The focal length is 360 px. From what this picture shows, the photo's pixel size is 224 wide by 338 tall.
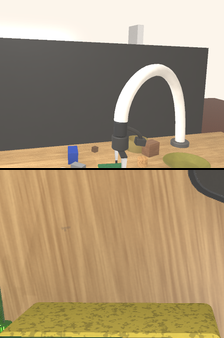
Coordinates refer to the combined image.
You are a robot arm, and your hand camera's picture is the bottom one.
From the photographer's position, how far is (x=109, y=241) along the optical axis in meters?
0.12

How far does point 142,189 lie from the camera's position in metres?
0.12

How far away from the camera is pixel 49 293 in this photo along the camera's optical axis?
0.429ft

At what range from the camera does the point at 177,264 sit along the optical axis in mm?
121

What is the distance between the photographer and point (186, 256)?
12.0cm

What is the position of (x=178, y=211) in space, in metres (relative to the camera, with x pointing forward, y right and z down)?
(0.117, 0.022, -0.014)

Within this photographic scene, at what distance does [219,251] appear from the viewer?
4.63 inches

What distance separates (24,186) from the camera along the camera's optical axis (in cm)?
12.5

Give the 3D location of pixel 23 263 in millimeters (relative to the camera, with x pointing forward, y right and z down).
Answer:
(130, -30, 3)

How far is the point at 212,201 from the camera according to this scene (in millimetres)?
115

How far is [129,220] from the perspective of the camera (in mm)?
121
